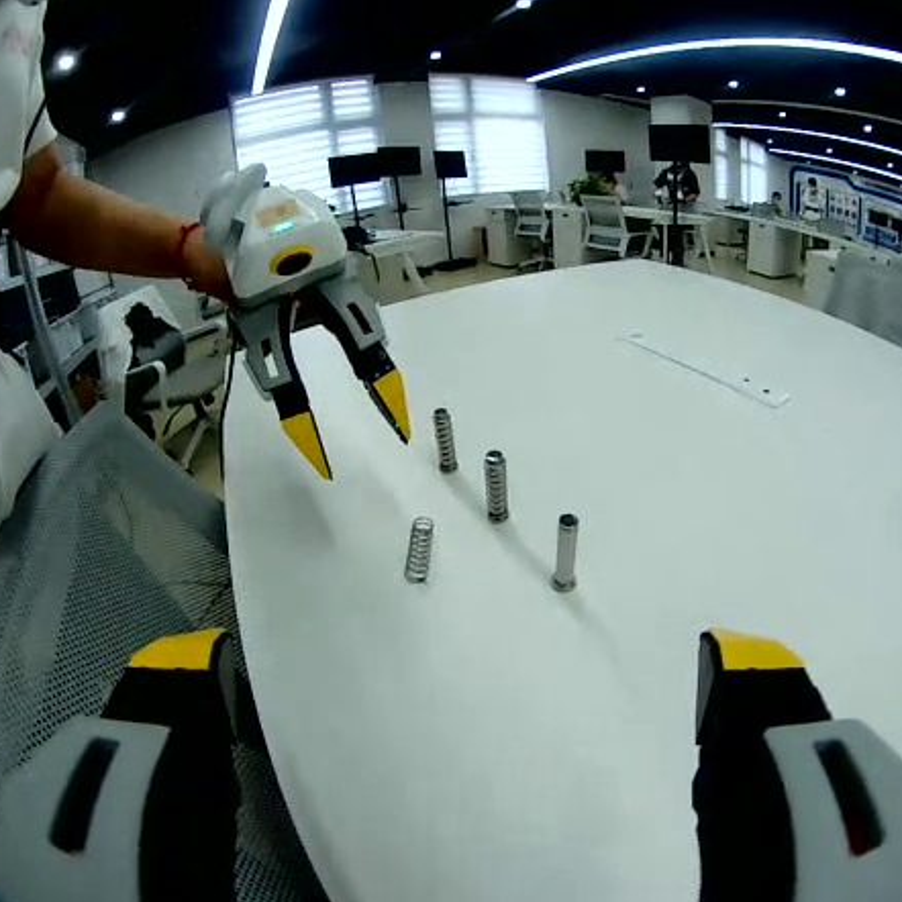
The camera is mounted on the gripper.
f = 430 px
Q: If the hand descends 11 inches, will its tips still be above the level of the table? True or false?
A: false
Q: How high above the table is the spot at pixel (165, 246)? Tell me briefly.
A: The spot at pixel (165, 246) is 9.7 inches above the table.
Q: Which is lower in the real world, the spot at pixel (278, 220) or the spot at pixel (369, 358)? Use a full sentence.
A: Of the spot at pixel (278, 220) and the spot at pixel (369, 358), the spot at pixel (369, 358) is lower.
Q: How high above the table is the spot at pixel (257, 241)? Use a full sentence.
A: Relative to the table, the height of the spot at pixel (257, 241) is 8.9 inches.
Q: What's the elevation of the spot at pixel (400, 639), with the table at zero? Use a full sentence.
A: Measured up from the table, the spot at pixel (400, 639) is at 0.0 inches.
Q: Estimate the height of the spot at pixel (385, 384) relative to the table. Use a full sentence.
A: Relative to the table, the height of the spot at pixel (385, 384) is 4.5 inches.
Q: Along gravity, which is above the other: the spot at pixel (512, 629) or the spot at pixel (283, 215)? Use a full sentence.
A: Of the spot at pixel (512, 629) and the spot at pixel (283, 215), the spot at pixel (283, 215) is higher.
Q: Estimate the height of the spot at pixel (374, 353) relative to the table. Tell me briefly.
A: The spot at pixel (374, 353) is 5.2 inches above the table.
